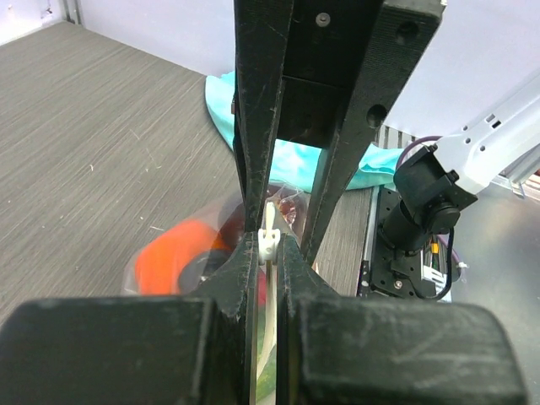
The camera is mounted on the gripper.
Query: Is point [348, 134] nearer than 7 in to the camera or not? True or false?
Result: True
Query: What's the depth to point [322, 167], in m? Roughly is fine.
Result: Approximately 0.16 m
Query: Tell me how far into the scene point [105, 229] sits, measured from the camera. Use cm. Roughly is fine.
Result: Approximately 40 cm
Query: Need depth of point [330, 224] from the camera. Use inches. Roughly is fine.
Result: Approximately 19 in
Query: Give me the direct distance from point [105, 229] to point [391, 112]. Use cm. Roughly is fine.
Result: Approximately 59 cm
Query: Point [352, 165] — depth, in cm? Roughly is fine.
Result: Approximately 15 cm
